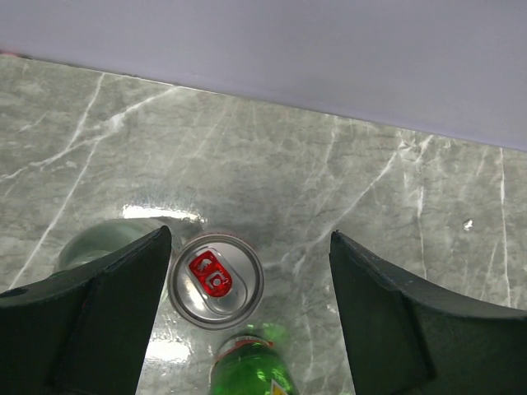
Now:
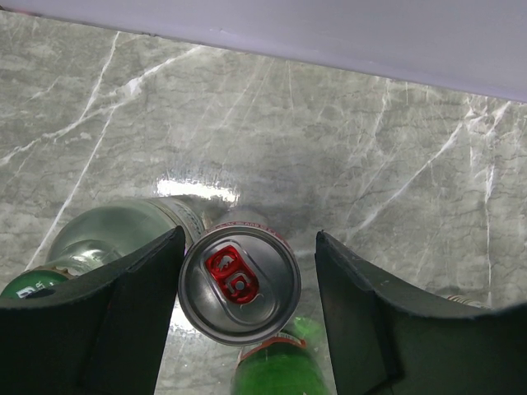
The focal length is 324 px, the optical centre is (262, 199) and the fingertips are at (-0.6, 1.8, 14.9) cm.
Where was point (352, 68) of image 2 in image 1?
[306, 107]
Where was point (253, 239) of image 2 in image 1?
[228, 246]
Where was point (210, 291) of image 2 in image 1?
[192, 288]
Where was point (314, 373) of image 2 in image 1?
[284, 370]
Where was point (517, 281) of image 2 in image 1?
[447, 282]
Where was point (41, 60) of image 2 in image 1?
[30, 97]
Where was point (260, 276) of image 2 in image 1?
[233, 275]
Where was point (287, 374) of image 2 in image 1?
[259, 370]
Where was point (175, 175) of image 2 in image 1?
[154, 199]
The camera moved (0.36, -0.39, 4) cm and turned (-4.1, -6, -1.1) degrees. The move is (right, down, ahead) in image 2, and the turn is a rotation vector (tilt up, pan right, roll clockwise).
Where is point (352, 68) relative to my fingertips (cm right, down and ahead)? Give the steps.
Same point in image 1: (306, 107)
Lens distortion: small, but there's too little parallax to triangulate reliably
Estimated depth ≈ 26.7 cm
Right of the camera = (x - centre x) · depth / focal length = (352 - 262) · 26.7 / 324 = 7.4 cm
Down from the camera = (y - centre y) · depth / focal length = (68 - 199) · 26.7 / 324 = -10.8 cm
Offset = (right, down, depth) - fingertips = (7.4, -10.8, 26.7) - (-0.6, 1.8, 14.9) = (8.0, -12.6, 11.8) cm
Is that point where the fingertips would close? no
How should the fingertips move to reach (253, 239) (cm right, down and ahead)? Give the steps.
Same point in image 1: (228, 246)
Lens distortion: small
Corrected for the turn = (228, 246) rotated by (4.1, 6, 1.1) degrees = (262, 222)
Disparity in y = 222 - 239 = -17 px
Pixels from centre = 222 - 199 = 23 px
Depth = (focal length · move down - pixels from centre · move ahead) / disparity = (324 · (-0.39) - 23 · 4) / (-17) = (-126.36 - 92) / (-17) = -218.36 / (-17) = 12.8 cm
Right of the camera = (x - centre x) · depth / focal length = (253 - 262) · 12.8 / 324 = -0.4 cm
Down from the camera = (y - centre y) · depth / focal length = (239 - 199) · 12.8 / 324 = 1.6 cm
Offset = (right, down, depth) - fingertips = (-0.4, 1.6, 12.8) - (-0.6, 1.8, 14.9) = (0.2, -0.2, -2.1) cm
Is that point where the fingertips would close? maybe
